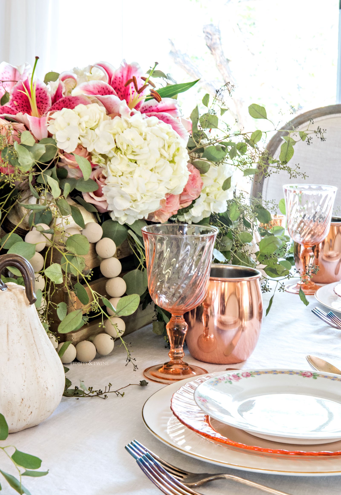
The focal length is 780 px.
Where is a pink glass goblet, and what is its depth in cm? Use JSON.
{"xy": [177, 284], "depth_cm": 82.1}
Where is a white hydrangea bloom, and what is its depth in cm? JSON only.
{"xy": [140, 165], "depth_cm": 87.9}
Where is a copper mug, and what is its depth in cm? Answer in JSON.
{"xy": [227, 317], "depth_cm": 86.7}
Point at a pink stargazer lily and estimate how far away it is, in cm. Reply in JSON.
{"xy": [130, 95], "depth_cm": 93.0}
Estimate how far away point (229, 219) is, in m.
1.091
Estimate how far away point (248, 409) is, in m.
0.721
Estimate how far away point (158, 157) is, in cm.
88.2
